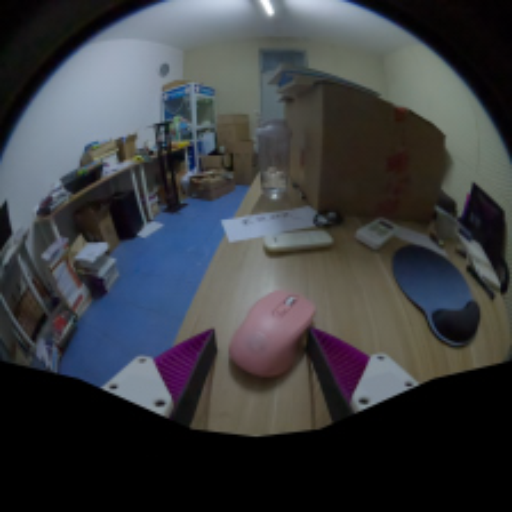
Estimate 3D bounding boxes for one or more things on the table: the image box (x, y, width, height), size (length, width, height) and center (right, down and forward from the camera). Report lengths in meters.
pink computer mouse: [229, 290, 86, 87], [0.082, 0.053, 0.049], [0.016, 0.077, 0.177] m

